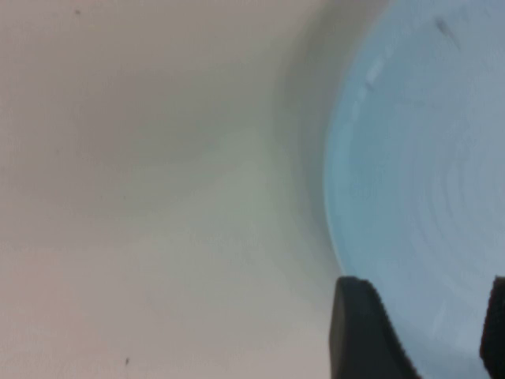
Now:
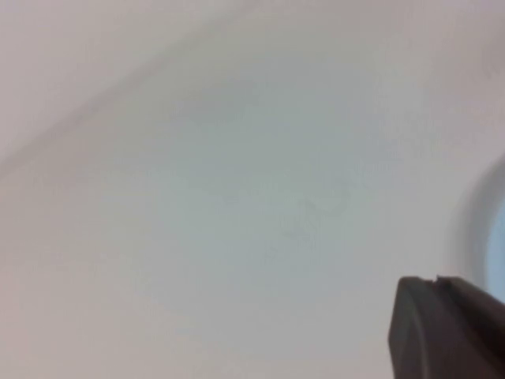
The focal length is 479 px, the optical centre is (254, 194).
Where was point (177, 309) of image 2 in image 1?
out of view
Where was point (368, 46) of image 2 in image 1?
out of view
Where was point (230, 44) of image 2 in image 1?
out of view
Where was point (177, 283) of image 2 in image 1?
out of view
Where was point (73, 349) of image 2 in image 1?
out of view
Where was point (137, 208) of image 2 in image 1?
out of view
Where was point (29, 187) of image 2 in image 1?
out of view
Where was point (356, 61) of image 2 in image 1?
out of view
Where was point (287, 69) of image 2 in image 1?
out of view
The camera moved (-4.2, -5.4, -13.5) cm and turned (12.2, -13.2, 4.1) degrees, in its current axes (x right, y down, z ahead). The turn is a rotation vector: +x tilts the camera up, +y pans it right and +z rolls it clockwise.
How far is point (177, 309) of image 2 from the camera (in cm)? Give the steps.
Match in image 1: out of view, so can't triangulate
Estimated depth ≈ 37.3 cm
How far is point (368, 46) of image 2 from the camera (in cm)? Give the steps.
Match in image 1: out of view, so can't triangulate
Estimated depth ≈ 40.0 cm
